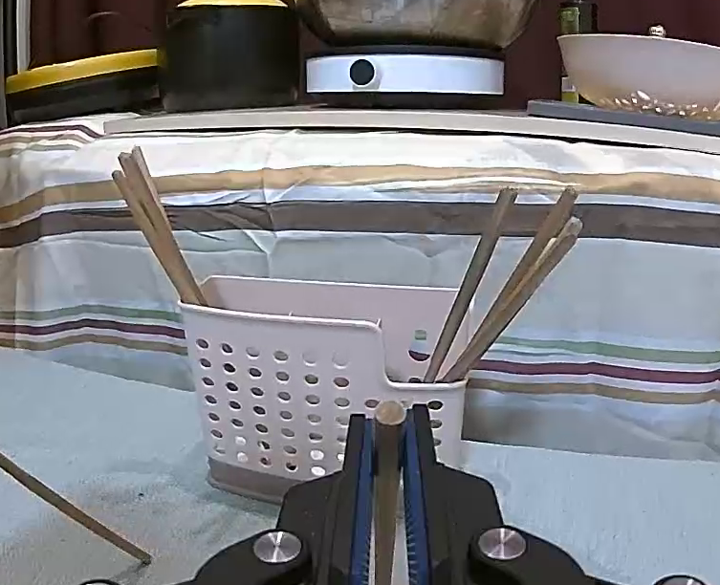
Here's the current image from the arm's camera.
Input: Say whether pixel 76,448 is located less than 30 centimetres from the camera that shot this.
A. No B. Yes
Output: A
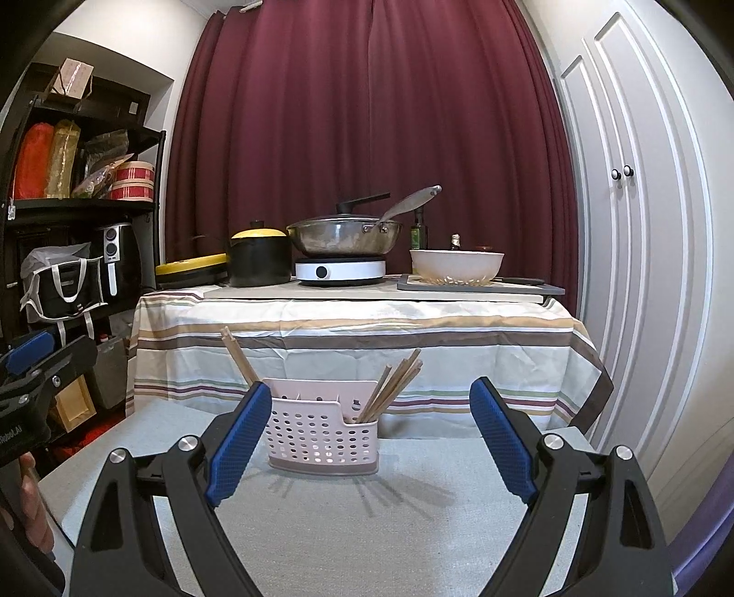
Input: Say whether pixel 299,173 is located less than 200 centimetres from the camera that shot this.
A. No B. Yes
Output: B
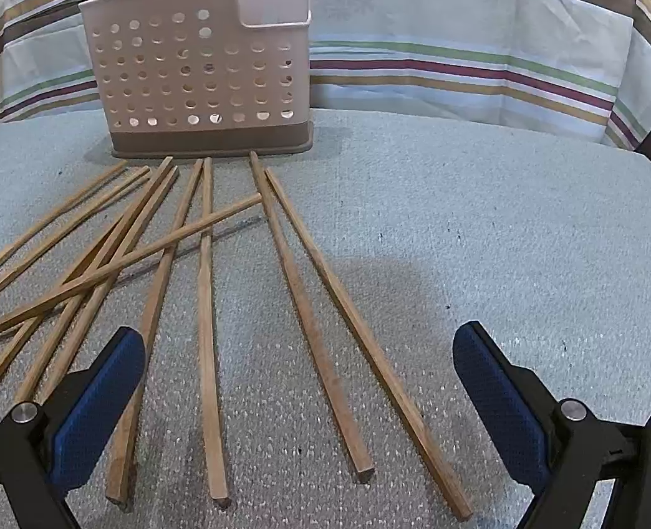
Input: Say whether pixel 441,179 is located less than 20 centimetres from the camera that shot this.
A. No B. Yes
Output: A
